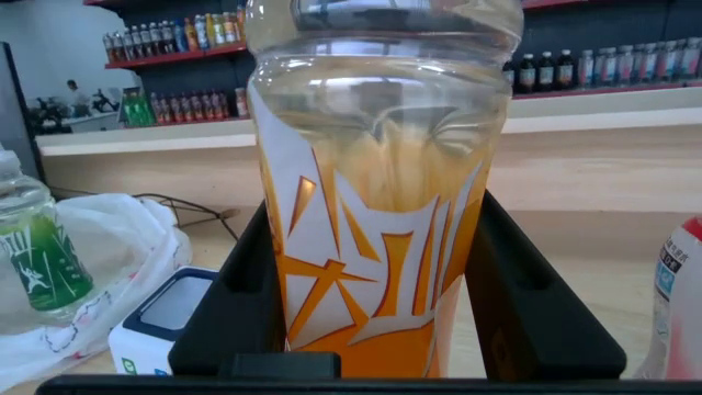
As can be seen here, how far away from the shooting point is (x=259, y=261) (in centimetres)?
9.1

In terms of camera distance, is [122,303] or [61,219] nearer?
[122,303]

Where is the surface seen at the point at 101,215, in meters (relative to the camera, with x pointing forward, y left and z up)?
(0.551, 0.379, -0.027)

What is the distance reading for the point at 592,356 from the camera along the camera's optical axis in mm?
63

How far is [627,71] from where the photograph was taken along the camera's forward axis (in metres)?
1.516

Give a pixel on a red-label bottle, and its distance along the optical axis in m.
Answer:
(679, 296), 0.196 m

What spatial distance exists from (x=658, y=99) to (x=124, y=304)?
69.5 centimetres

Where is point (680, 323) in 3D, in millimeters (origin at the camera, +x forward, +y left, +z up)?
(197, -185, -69)

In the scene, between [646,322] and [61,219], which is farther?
[61,219]

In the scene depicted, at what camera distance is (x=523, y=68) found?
5.517 ft

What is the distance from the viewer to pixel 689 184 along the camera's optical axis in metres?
0.493

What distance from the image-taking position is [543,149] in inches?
20.88

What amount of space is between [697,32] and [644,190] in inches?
67.40

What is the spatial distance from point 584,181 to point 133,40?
2352 millimetres

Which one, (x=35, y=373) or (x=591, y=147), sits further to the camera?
(x=591, y=147)

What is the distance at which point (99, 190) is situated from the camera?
88.5 cm

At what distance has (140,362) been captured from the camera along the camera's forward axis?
1.093 ft

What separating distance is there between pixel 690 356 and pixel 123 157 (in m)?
0.951
